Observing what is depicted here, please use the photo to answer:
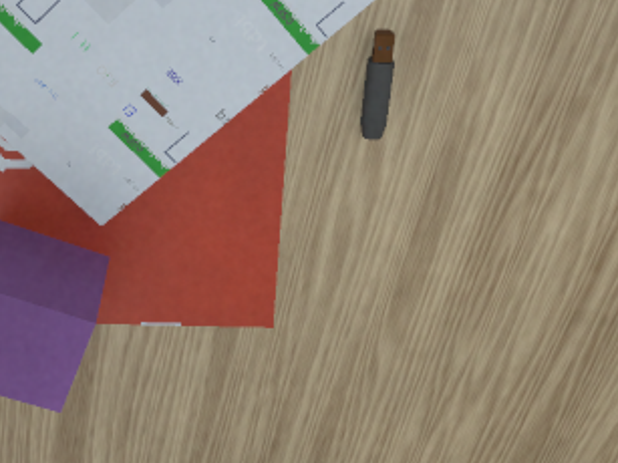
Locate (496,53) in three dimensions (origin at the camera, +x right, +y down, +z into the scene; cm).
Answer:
(8.0, -7.6, 39.5)

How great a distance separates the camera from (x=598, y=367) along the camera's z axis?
48.9 cm

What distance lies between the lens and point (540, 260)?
17.76 inches

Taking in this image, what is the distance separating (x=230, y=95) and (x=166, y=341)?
145 mm

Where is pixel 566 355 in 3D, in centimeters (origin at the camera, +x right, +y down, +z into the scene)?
(13.8, 6.7, 48.3)

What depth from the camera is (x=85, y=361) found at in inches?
18.14

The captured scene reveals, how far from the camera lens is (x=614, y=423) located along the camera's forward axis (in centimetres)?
51.1

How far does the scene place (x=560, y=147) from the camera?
421mm

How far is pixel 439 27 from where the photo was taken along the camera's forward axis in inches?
15.25

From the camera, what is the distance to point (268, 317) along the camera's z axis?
0.453m

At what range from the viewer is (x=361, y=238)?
436mm
